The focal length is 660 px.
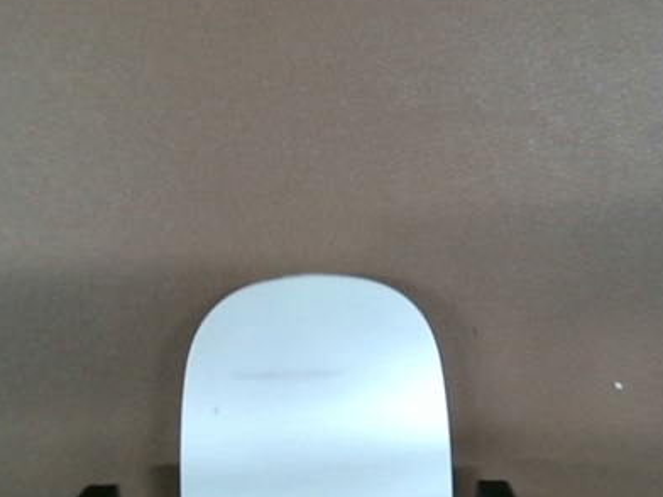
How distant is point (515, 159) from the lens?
0.15 metres

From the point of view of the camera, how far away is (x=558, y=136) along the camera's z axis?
14.6 centimetres

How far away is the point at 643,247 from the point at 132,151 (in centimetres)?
11.7

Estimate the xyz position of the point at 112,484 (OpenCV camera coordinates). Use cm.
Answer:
(-5.1, 5.5, 15.2)

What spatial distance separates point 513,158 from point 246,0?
0.07 meters

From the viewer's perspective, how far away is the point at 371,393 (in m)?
0.14

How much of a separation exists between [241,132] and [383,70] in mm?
34

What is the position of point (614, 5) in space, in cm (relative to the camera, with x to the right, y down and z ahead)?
(6.3, -5.4, 14.4)

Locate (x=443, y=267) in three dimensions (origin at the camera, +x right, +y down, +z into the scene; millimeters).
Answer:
(25, 4, 148)

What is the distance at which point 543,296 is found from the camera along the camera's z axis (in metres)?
0.15

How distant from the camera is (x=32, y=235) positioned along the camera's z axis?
0.15 meters

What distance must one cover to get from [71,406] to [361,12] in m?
0.11

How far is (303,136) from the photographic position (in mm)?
146

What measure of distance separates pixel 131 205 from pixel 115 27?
3.9cm

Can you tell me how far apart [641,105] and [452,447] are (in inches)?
3.50

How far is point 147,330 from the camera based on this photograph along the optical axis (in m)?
0.15

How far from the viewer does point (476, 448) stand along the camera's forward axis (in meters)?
0.15

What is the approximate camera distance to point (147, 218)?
0.15 m
